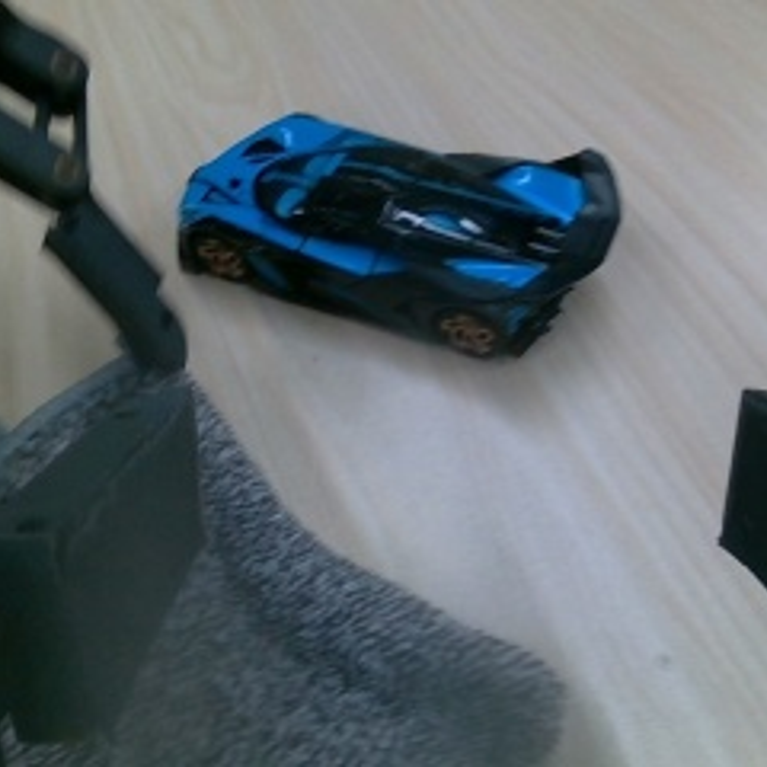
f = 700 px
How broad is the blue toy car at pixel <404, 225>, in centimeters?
Maybe 6.0 centimeters.
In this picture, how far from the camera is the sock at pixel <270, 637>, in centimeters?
The sock at pixel <270, 637> sits about 14.6 centimeters away.
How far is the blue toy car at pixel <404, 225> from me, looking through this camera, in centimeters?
Close to 21.0 centimeters.
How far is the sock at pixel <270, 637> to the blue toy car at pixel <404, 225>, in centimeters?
12.3 centimeters
